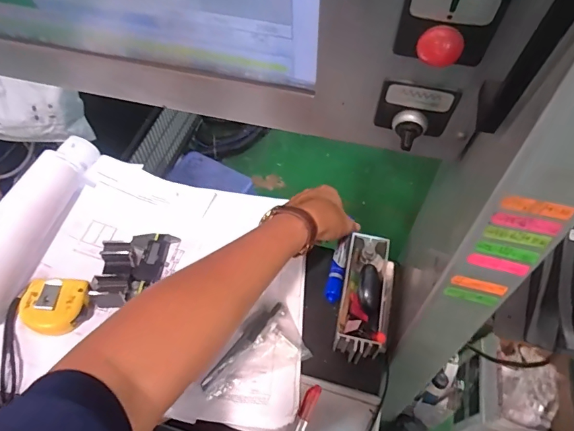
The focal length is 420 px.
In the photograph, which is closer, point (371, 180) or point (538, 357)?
point (538, 357)

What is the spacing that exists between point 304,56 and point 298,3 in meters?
0.046

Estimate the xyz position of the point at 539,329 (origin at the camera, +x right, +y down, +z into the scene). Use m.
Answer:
(0.237, 0.107, 0.393)

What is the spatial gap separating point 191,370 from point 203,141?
75.08 inches

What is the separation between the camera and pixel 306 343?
1.700 feet

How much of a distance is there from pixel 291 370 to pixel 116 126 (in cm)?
115.5

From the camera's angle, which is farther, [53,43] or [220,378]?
[220,378]

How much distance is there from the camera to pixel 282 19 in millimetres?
307

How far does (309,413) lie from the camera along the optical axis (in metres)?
0.471

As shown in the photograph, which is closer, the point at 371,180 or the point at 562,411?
the point at 562,411

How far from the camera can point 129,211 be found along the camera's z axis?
0.604 metres

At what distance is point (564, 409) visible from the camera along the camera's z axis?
117.4cm

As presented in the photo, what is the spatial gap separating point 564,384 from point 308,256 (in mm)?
1048

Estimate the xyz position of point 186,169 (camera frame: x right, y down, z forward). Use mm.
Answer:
(-355, -164, 1490)

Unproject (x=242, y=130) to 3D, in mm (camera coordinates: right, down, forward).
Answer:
(-227, -438, 2157)

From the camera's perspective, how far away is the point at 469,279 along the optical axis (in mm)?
358

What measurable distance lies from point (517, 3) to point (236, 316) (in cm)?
31.2

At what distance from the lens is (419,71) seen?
0.312 metres

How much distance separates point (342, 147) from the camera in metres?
2.071

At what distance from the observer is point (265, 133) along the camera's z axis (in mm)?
2185

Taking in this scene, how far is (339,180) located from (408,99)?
1783 mm

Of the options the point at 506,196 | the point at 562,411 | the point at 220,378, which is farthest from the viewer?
the point at 562,411

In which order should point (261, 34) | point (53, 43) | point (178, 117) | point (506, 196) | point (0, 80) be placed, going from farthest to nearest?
1. point (178, 117)
2. point (0, 80)
3. point (53, 43)
4. point (261, 34)
5. point (506, 196)
